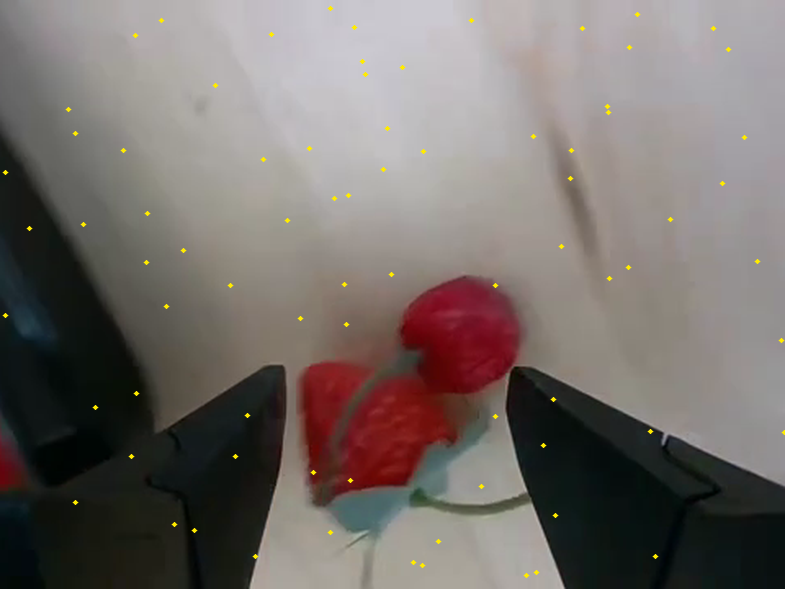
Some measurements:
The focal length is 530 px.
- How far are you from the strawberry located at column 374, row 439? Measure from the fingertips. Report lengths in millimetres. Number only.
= 18
